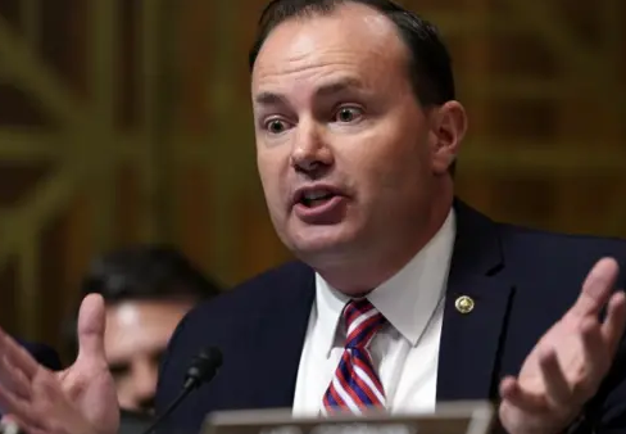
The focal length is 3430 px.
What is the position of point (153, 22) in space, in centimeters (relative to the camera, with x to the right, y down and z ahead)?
(-52, -64, 1126)

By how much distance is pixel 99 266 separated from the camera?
8240 millimetres

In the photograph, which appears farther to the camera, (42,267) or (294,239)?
(42,267)

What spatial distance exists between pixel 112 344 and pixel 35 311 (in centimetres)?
349

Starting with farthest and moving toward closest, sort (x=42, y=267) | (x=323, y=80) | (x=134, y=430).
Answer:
1. (x=42, y=267)
2. (x=134, y=430)
3. (x=323, y=80)

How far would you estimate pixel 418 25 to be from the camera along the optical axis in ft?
17.7

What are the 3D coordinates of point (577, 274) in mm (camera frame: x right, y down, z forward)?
(407, 88, 5273)

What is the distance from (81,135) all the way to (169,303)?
3.48 meters

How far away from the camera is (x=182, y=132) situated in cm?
1135

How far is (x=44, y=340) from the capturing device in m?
11.2

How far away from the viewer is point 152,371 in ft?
25.6

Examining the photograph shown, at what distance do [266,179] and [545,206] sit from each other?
6.17 meters

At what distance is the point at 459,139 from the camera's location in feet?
18.2

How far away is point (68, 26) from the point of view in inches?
446

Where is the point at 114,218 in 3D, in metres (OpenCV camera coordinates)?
(-0.65, 0.01, 11.32)

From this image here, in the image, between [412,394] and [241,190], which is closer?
[412,394]

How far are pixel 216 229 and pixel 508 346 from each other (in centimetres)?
626

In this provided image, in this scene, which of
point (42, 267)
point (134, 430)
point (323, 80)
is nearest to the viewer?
point (323, 80)

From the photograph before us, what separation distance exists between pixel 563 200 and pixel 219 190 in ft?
3.77

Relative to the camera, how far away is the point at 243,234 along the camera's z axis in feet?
37.6

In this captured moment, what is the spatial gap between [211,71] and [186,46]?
0.39ft

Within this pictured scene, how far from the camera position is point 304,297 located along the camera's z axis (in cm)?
565

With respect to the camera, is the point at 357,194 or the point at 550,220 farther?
the point at 550,220
